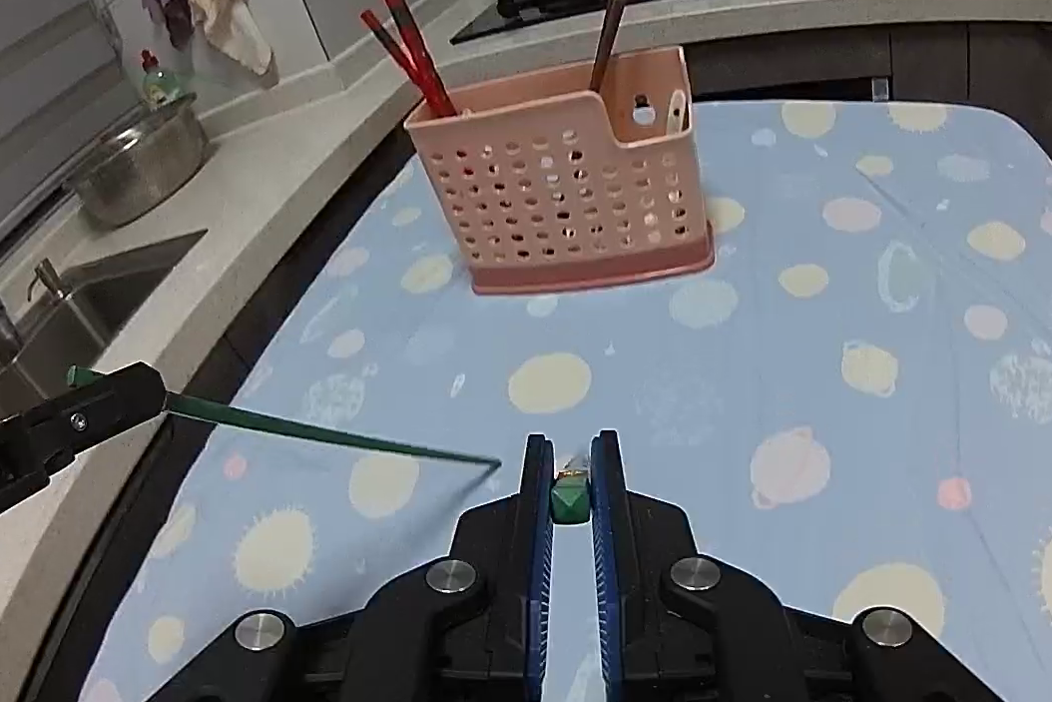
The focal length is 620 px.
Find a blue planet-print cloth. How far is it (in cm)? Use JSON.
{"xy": [917, 390], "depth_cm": 30.1}
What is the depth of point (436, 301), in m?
0.477
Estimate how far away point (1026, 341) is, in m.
0.299
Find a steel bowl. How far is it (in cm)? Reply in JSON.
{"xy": [135, 165], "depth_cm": 72.7}
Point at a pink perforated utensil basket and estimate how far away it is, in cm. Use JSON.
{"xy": [562, 188], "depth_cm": 39.7}
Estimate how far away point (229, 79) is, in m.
0.905
